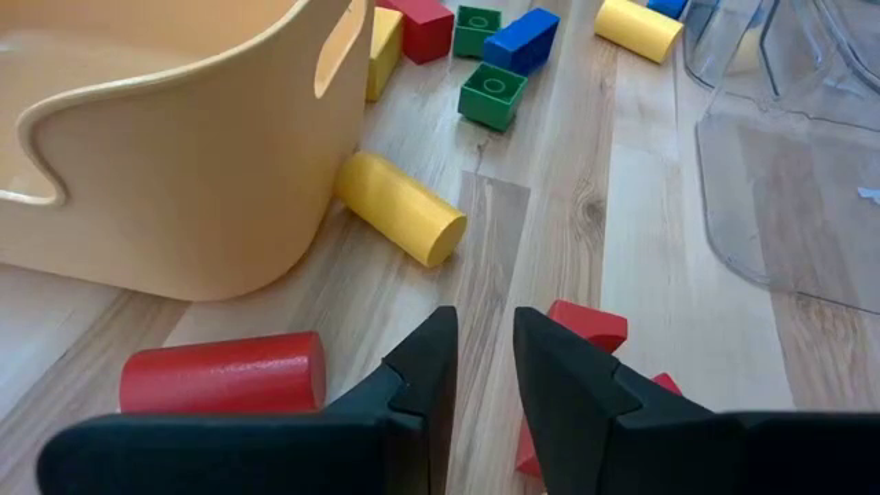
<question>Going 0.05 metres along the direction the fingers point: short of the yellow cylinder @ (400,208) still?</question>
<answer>yes</answer>
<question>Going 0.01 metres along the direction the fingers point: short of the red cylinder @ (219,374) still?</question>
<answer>yes</answer>
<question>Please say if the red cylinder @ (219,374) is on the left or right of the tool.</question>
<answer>Left, as far as I can tell.</answer>
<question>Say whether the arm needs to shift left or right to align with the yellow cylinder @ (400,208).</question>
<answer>I'd say left.</answer>
